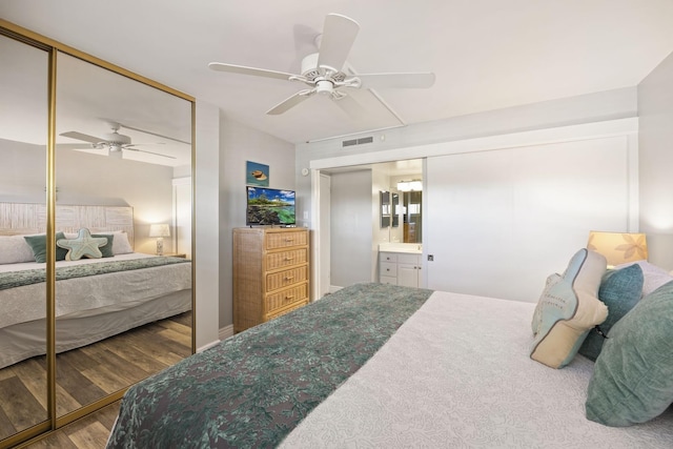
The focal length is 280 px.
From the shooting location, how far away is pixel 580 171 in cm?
253

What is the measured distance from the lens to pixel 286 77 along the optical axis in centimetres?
166

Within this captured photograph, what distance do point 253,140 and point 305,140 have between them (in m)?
0.77

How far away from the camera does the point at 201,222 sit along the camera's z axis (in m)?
2.70

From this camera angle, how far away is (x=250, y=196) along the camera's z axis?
312 centimetres

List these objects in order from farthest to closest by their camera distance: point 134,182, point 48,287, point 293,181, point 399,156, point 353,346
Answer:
point 293,181 → point 399,156 → point 134,182 → point 48,287 → point 353,346

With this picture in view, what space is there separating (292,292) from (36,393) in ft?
7.16

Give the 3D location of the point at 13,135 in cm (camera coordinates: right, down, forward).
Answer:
(-192, -53, 164)

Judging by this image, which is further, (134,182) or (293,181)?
(293,181)

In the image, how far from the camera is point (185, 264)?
255 cm

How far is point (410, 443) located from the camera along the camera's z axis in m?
0.72

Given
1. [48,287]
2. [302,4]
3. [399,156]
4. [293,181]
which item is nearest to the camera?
[302,4]

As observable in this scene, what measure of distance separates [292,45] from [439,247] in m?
2.46

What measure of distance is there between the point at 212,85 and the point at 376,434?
2.66 metres

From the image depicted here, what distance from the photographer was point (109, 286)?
2053mm

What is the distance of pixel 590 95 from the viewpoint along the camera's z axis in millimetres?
2504

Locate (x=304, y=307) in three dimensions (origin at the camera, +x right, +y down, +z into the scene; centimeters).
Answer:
(-21, 54, 179)

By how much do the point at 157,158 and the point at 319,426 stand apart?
2.43 meters

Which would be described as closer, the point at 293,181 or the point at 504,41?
the point at 504,41

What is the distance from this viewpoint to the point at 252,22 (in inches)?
64.1

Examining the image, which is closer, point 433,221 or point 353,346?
point 353,346

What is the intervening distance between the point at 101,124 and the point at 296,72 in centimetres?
146

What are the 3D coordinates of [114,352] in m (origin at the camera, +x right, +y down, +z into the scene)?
(-1.69, 0.98, 2.10)
